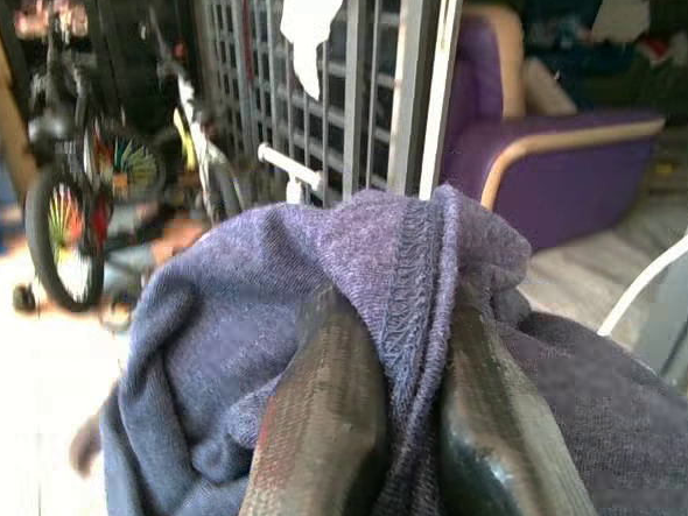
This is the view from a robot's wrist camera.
Calculate the distance from the spot at pixel column 152, row 400 to the spot at pixel column 407, row 219. [inches] about 3.0 inches
The spot at pixel column 380, row 315 is how far from the camera? [inches] about 2.7 inches
Estimate the camera's range to the spot at pixel column 407, row 219. [inches] about 3.3 inches
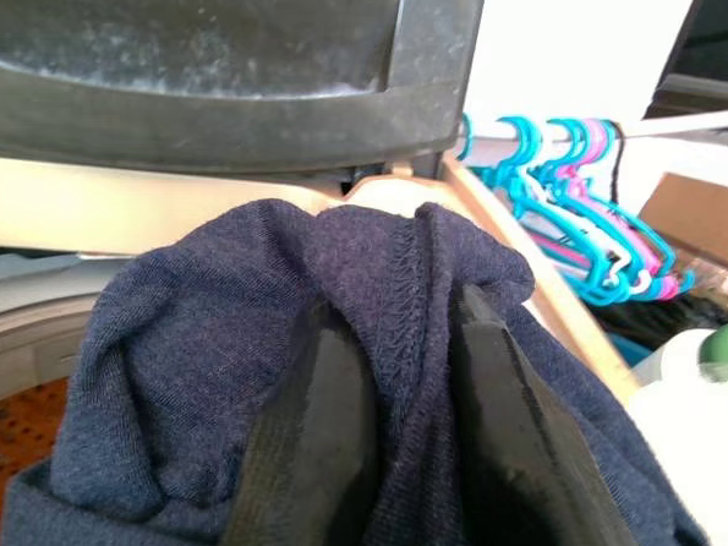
Calculate the distance from the raised dark lid at column 197, row 70 to the spot at pixel column 200, row 328. [inches] about 9.8 inches
The spot at pixel column 411, row 387 is how far from the camera? [inches] about 2.6 inches
Estimate the camera's range to the raised dark lid at column 197, row 70. [inches] about 11.7 inches
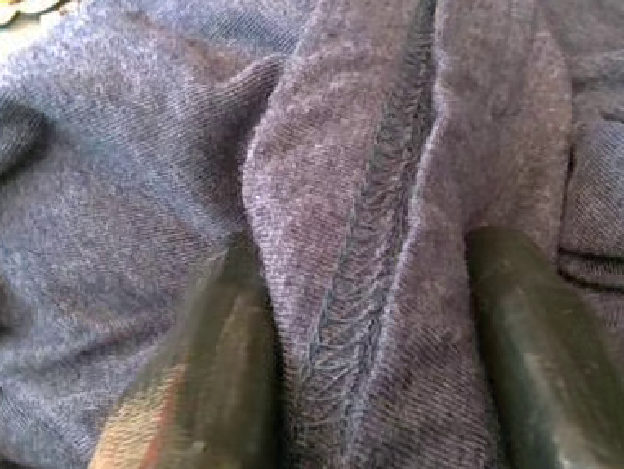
Calculate the distance from the spot at pixel column 79, row 17 to the navy garment at column 365, row 125. [inches] about 2.7 inches
The navy garment at column 365, row 125 is how far from the camera? [inches] about 3.4 inches
Estimate the camera's range to the spot at pixel column 17, row 12. [inches] about 42.5 inches
